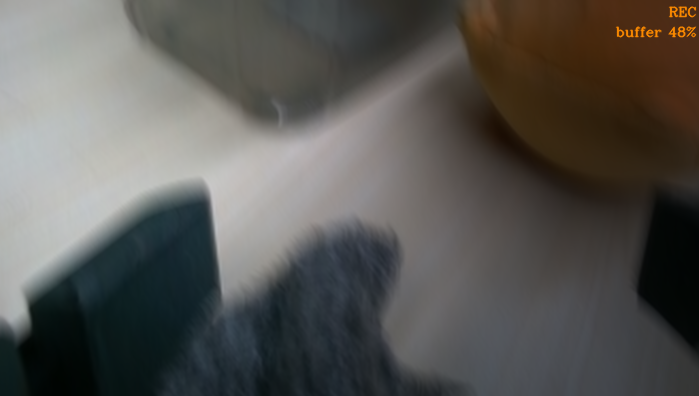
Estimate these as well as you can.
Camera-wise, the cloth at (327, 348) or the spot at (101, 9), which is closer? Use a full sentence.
Between the cloth at (327, 348) and the spot at (101, 9), the one closer to the camera is the cloth at (327, 348).
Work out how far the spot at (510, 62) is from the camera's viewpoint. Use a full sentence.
In camera coordinates, the spot at (510, 62) has a depth of 187mm.
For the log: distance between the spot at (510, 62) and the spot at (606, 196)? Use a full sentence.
Between the spot at (510, 62) and the spot at (606, 196), the distance is 87mm.
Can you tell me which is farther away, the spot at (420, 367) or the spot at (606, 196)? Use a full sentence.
Of the pair the spot at (420, 367) and the spot at (606, 196), the one farther out is the spot at (606, 196).
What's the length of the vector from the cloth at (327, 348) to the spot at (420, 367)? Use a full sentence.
Measured point to point, the cloth at (327, 348) and the spot at (420, 367) are 55mm apart.
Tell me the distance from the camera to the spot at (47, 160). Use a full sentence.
The distance from the camera to the spot at (47, 160) comes out to 193mm.
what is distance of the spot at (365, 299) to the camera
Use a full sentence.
The estimated depth of the spot at (365, 299) from the camera is 136mm.
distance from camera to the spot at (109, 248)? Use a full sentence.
From the viewpoint of this photo, the spot at (109, 248) is 70mm away.
